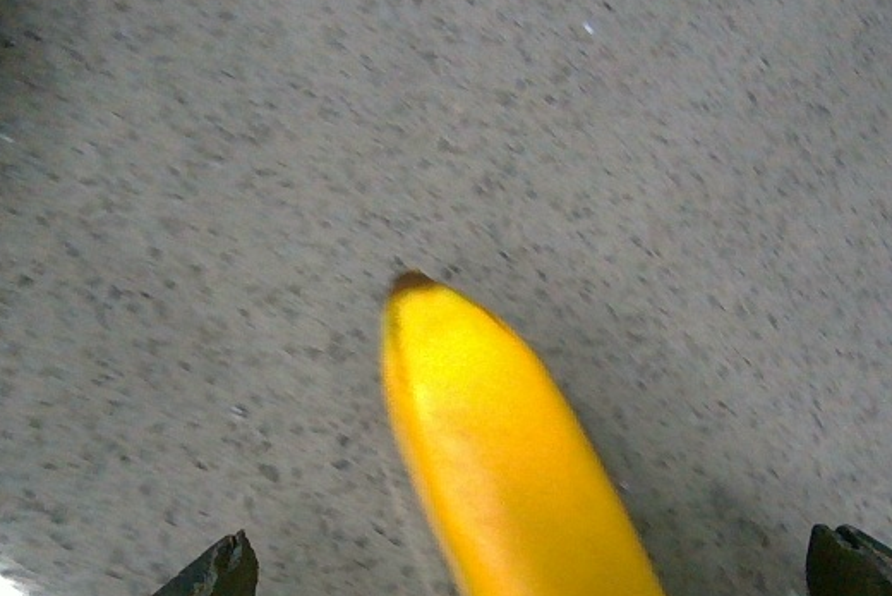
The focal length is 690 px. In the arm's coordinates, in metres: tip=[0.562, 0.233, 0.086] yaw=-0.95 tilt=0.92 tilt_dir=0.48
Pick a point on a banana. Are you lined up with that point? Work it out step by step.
Banana: pixel (506, 490)
Where the gripper would land if it went straight down: (489, 558)
Error right in the image: about 0.002 m
Error up in the image: about 0.012 m
Image right, in the arm's axes = (cos(yaw), sin(yaw)) = (cos(-0.95), sin(-0.95)) = (0.582, -0.813)
Image up, in the arm's axes = (-sin(yaw), cos(yaw)) = (0.813, 0.582)
Move = error right * image right + error up * image up = 0.002 * (0.582, -0.813) + 0.012 * (0.813, 0.582) = (0.011, 0.005) m
New position = tip + move = (0.562, 0.233) + (0.011, 0.005) = (0.573, 0.238) m
Length of the move = sqrt(0.011^2 + 0.005^2) = 0.012 m
Lined up (within 0.02 m)? 0.012 < 0.02, so yes
